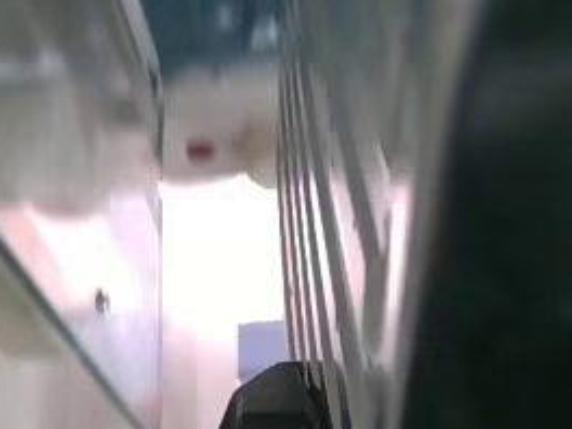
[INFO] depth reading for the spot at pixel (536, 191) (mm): 47
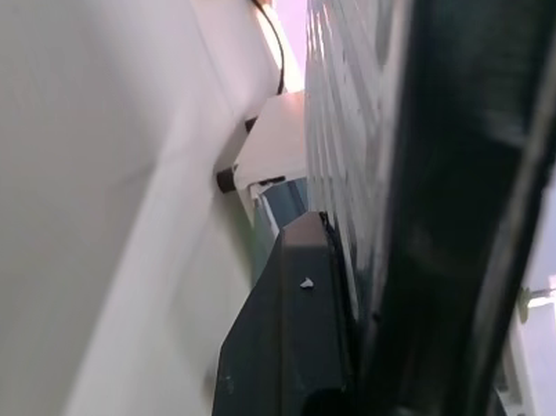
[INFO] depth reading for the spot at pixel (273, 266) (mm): 78
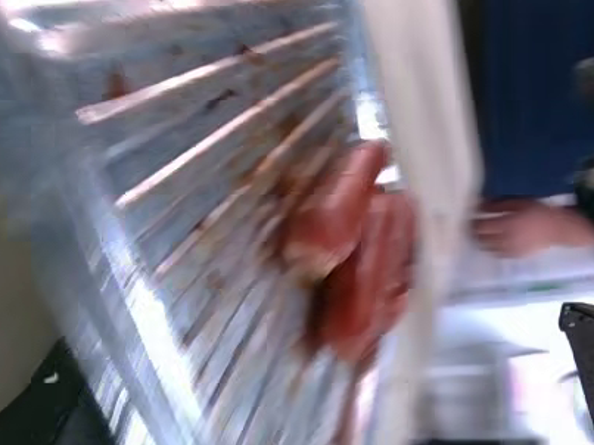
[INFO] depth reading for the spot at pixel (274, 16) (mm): 165
